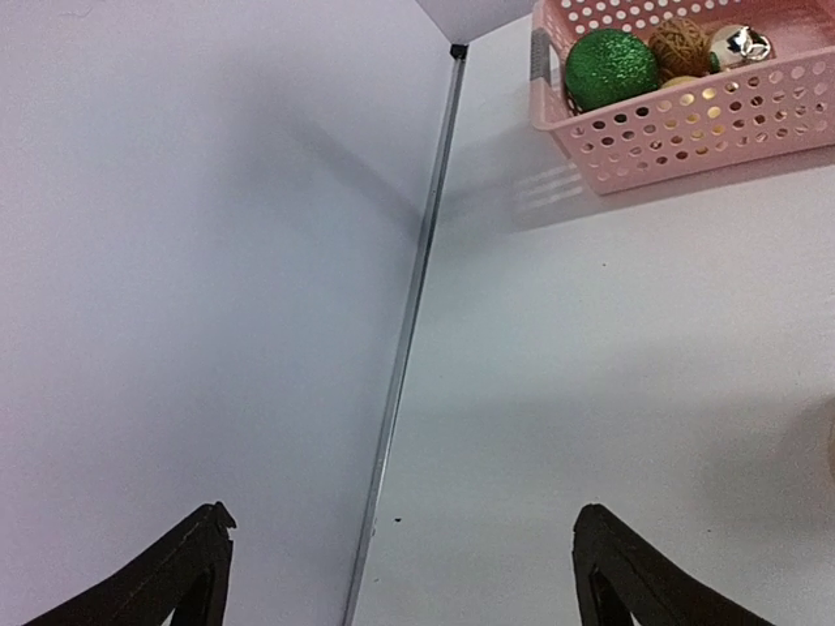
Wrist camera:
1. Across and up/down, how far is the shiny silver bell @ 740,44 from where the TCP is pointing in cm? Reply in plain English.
Getting the TCP in line with the shiny silver bell @ 740,44 takes 22.9 centimeters right and 16.1 centimeters up.
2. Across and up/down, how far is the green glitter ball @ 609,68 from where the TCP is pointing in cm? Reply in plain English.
Getting the TCP in line with the green glitter ball @ 609,68 takes 14.8 centimeters right and 12.9 centimeters up.
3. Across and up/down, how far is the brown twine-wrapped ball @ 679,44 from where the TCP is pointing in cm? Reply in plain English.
Getting the TCP in line with the brown twine-wrapped ball @ 679,44 takes 20.7 centimeters right and 15.9 centimeters up.
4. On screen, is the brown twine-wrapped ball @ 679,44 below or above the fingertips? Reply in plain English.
The brown twine-wrapped ball @ 679,44 appears above the fingertips in the image.
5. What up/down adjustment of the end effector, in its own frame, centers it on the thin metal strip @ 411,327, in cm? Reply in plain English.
For the arm to point straight at the thin metal strip @ 411,327, its up/down shift in the end effector's frame is 9.5 centimeters down.
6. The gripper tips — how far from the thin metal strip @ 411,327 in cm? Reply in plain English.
Distance from the fingertips to the thin metal strip @ 411,327: 29.6 centimeters.
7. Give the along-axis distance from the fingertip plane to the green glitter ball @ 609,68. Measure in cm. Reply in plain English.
Depth-wise, along the approach, the green glitter ball @ 609,68 lies in front of the fingers by 25.4 centimeters.
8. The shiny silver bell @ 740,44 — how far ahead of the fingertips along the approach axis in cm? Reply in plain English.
The approach depth from the fingertips to the shiny silver bell @ 740,44 is about 20.2 centimeters.
